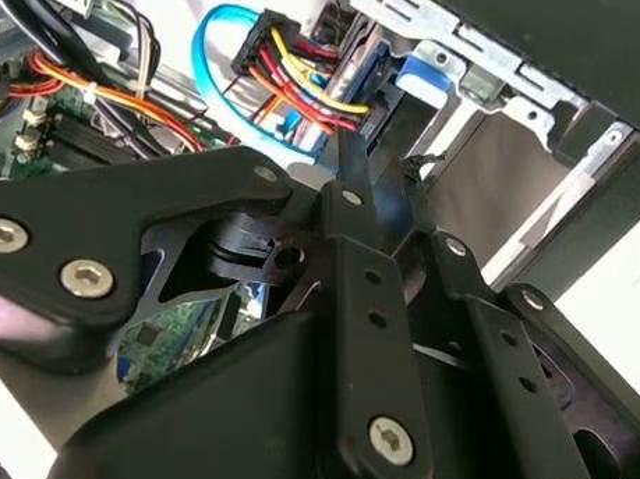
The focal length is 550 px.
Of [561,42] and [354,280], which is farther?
[561,42]

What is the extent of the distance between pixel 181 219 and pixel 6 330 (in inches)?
1.22

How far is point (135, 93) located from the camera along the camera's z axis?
0.920 ft

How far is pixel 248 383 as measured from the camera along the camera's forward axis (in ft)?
0.235

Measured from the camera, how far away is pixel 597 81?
154 millimetres

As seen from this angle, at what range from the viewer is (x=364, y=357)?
0.244ft

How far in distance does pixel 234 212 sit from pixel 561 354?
67 millimetres

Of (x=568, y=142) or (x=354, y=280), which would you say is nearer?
(x=354, y=280)

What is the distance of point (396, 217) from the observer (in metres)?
0.140

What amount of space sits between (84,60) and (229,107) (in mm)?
109

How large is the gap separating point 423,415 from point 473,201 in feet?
0.782

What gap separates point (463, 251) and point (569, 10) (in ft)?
0.248

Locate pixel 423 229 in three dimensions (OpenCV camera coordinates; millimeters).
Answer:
(24, -3, 129)

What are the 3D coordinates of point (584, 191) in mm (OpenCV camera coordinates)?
(87, -16, 178)

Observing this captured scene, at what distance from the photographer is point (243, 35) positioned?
32.5 cm

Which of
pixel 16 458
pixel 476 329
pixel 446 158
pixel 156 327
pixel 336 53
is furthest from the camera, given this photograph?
pixel 156 327

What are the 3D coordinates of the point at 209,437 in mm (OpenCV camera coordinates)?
(-12, 22, 63)

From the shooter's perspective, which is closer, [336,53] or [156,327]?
[336,53]

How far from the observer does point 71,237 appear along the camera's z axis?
0.245 ft

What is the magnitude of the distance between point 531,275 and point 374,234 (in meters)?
0.106

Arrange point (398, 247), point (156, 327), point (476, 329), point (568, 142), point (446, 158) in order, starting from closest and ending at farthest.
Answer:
1. point (476, 329)
2. point (398, 247)
3. point (568, 142)
4. point (446, 158)
5. point (156, 327)

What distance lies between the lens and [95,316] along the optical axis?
0.219 ft

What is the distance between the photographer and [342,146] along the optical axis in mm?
147
